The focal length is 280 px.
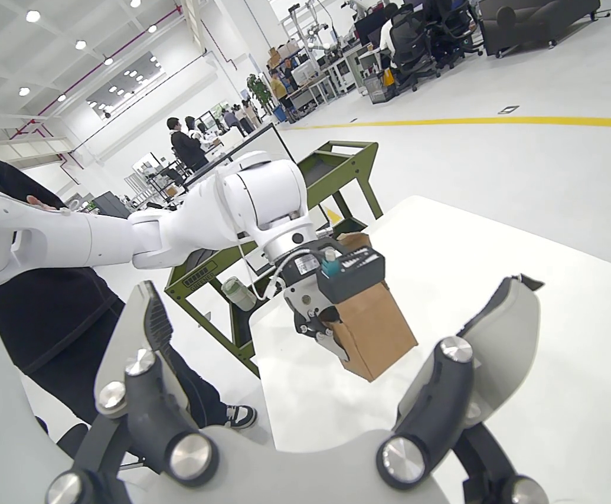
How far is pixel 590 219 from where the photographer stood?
42.67 inches

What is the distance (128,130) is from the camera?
5887mm

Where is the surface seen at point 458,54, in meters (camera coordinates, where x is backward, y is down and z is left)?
(-3.692, -2.679, -2.056)

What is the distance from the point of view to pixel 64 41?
4751mm

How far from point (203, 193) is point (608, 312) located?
57.6 cm

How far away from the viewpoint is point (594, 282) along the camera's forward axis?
0.372 metres

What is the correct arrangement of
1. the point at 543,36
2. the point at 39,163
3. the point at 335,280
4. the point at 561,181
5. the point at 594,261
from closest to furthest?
the point at 335,280, the point at 594,261, the point at 561,181, the point at 543,36, the point at 39,163

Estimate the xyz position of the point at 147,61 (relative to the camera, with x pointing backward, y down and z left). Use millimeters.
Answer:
(-5832, -3954, 3277)

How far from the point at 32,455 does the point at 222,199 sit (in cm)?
34.3

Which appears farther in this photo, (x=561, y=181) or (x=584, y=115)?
(x=584, y=115)

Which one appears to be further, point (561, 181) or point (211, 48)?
point (211, 48)

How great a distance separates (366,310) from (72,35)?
23.932 feet

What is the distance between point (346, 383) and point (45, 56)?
7263 mm

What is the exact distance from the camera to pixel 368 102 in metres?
4.621

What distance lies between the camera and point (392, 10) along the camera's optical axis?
3.778m

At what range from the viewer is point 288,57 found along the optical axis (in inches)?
216.37

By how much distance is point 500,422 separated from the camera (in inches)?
12.70
